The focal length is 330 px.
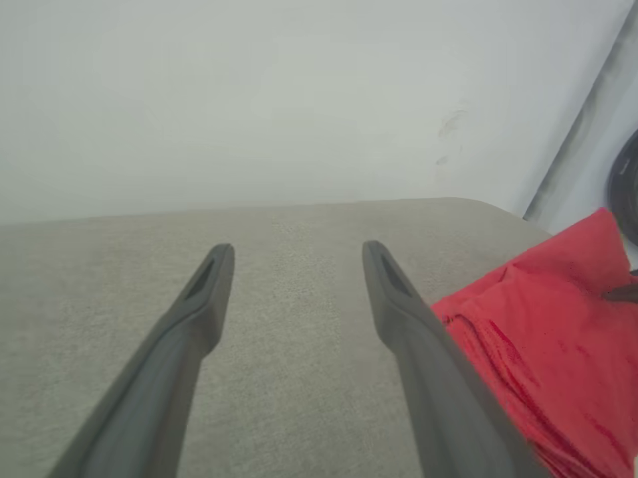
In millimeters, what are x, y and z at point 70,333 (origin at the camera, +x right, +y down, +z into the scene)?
(-169, 65, 216)

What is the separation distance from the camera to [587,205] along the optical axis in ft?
3.206

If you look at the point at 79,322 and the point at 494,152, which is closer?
the point at 79,322

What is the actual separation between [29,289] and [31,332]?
0.052m

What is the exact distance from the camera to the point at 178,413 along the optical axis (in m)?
0.065

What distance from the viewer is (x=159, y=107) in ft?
1.577

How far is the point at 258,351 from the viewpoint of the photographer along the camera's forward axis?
9.16 inches

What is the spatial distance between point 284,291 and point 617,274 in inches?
11.26

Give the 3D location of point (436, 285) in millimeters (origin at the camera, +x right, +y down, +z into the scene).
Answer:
(121, 48, 341)

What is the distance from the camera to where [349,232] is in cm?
41.8

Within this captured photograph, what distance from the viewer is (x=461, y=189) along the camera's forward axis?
0.905 metres

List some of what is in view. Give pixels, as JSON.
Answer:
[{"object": "garment", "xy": [567, 346]}]

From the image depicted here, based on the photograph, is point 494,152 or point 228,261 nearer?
point 228,261

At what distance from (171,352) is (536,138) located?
115.4 cm

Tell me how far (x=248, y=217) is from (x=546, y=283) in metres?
0.328

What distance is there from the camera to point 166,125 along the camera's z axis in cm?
49.7

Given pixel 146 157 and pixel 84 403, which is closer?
pixel 84 403

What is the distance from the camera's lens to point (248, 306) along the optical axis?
0.880 feet
